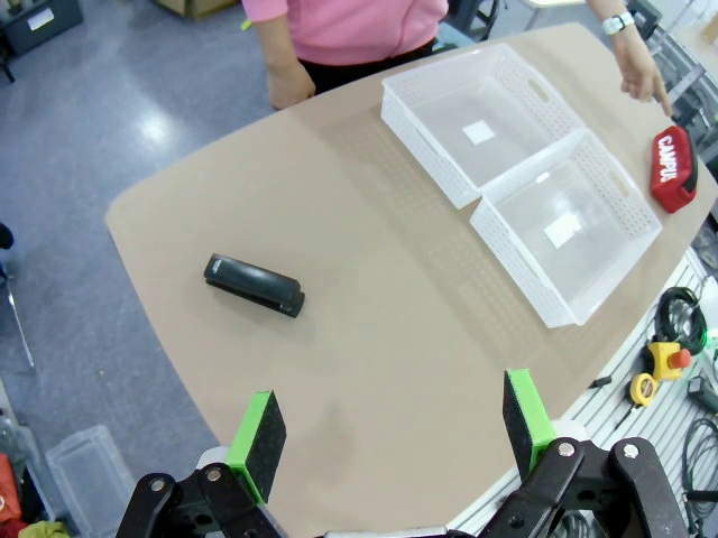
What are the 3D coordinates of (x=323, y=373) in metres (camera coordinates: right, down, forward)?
(-0.044, 0.115, 0.468)

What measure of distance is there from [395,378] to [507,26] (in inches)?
91.17

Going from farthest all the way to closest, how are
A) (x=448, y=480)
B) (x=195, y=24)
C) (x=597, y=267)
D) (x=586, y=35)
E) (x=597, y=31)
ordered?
(x=597, y=31) > (x=195, y=24) > (x=586, y=35) > (x=597, y=267) > (x=448, y=480)

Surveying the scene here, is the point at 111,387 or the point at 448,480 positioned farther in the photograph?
the point at 111,387

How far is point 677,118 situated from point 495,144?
2.195 m

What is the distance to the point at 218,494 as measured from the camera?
85 millimetres

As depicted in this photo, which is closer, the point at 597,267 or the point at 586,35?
the point at 597,267

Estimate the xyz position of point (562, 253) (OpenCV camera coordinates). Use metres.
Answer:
(0.311, -0.034, 0.575)

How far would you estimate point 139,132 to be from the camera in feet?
5.057

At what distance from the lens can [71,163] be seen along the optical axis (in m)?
1.447

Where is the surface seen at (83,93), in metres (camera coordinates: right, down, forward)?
(-1.406, -0.924, 1.576)

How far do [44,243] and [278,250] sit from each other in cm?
145.4

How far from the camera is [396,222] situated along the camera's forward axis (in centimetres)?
54.5

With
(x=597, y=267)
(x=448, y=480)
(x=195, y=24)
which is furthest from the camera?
(x=195, y=24)

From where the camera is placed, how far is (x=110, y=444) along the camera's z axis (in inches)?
44.47

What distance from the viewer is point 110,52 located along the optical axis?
66.38 inches

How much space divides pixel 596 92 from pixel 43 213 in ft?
6.538

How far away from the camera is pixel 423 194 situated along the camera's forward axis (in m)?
0.567

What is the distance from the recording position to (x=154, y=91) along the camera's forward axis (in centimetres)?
162.5

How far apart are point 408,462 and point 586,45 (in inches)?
40.47

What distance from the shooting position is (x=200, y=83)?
1670 mm

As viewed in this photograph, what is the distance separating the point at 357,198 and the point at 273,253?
13.8 cm

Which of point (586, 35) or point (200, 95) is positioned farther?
point (200, 95)
